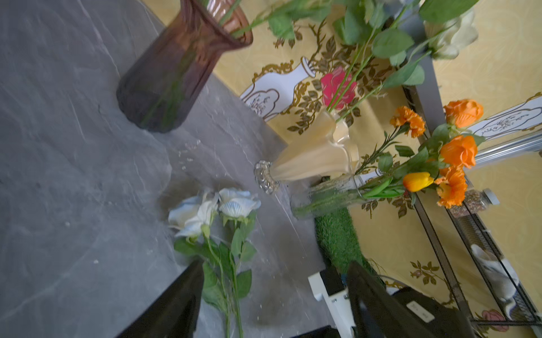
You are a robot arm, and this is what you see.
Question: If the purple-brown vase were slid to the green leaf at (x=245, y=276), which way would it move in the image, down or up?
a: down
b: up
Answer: a: down

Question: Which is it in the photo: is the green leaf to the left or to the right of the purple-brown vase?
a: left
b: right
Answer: b: right

